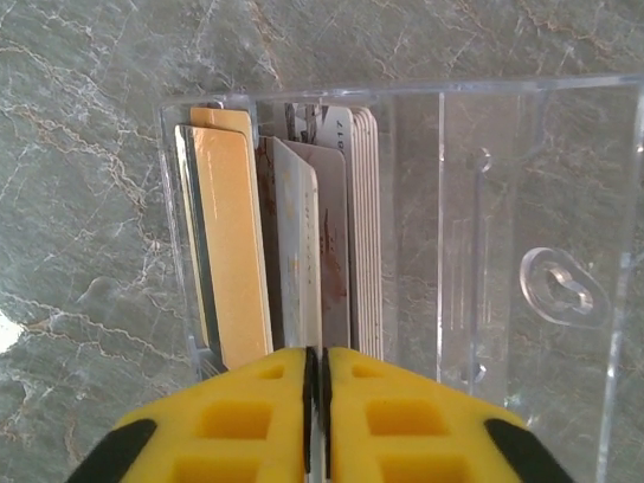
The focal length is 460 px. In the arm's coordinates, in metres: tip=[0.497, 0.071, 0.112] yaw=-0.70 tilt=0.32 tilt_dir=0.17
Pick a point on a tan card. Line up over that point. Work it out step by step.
Tan card: at (231, 233)
Going straight down, the gripper lands at: (295, 304)
Offset right in the picture ≈ -0.015 m
Offset up in the picture ≈ 0.015 m
Picture right, in the arm's axes = (cos(yaw), sin(yaw)) = (cos(-0.70), sin(-0.70)) = (0.765, -0.644)
Picture up, in the arm's axes = (-sin(yaw), cos(yaw)) = (0.644, 0.765)
Move = offset right · picture right + offset up · picture up = -0.015 · (0.765, -0.644) + 0.015 · (0.644, 0.765) = (-0.002, 0.021) m
Target = tip + move = (0.497, 0.071) + (-0.002, 0.021) = (0.495, 0.092) m
Distance to move = √((-0.002)² + 0.021²) = 0.021 m
Lined up already (within 0.02 m)? 0.021 ≥ 0.02, so no
